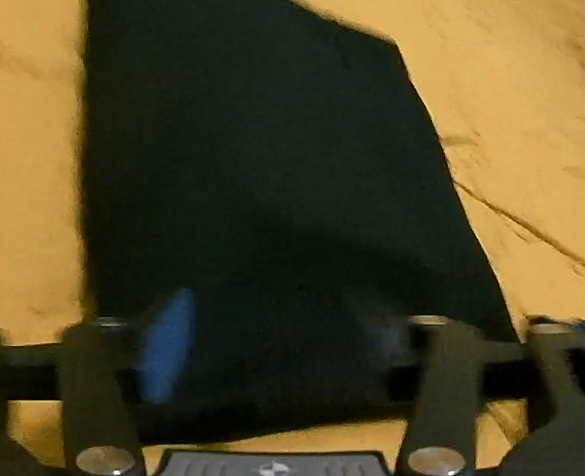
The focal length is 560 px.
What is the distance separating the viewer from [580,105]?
43.55 inches

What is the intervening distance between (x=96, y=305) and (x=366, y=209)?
0.17 metres

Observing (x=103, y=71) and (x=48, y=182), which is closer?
(x=48, y=182)

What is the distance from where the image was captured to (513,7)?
1.28 metres

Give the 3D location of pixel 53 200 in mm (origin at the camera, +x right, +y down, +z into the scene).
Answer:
(-96, -13, 214)

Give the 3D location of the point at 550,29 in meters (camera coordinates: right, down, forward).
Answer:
(0.765, -0.585, 1.443)

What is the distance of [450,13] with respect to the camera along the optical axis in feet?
2.79

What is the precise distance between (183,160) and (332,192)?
0.284 feet

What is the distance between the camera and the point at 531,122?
2.523ft

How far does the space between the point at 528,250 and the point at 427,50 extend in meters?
0.29

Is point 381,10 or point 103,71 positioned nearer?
point 103,71

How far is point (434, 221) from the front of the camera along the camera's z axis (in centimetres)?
34.6

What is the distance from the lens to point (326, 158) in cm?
31.4

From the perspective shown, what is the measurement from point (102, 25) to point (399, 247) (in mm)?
207

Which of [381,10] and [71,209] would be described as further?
[381,10]

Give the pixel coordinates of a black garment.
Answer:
[262,143]

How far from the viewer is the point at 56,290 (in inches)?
7.48

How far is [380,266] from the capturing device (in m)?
0.29
